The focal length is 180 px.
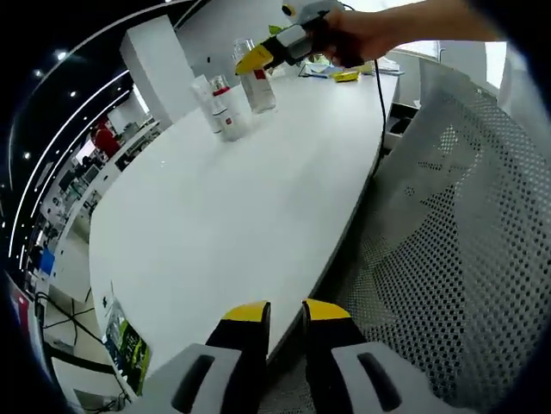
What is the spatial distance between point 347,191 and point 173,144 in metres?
0.660

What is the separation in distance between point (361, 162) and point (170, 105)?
9.617ft

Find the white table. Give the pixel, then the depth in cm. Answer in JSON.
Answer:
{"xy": [224, 207], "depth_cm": 26.0}

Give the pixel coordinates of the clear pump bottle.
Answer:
(261,86)

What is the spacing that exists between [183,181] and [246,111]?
0.344 metres

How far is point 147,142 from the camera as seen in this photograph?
269.9 centimetres

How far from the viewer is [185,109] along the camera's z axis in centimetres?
216.4

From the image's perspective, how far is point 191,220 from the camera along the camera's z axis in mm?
264

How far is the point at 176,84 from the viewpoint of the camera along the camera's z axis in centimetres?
182.2

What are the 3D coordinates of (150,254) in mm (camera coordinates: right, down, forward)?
(-228, 63, 246)

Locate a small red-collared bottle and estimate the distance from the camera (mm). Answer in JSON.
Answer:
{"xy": [226, 110], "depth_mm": 364}

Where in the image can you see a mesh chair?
[456, 223]

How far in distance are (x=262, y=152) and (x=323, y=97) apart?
1.036 feet

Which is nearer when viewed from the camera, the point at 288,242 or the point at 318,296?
the point at 318,296

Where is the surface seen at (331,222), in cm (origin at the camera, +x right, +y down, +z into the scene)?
(5.4, 0.6, 19.9)

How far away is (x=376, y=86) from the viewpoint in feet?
1.555

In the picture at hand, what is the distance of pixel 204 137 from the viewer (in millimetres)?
484

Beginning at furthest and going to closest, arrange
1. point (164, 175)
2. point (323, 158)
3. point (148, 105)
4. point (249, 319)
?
point (148, 105) → point (164, 175) → point (323, 158) → point (249, 319)

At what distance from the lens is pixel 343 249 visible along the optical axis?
0.196 meters

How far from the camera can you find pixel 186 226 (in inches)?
10.21

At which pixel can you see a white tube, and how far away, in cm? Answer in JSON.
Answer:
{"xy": [207, 103], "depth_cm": 33.1}
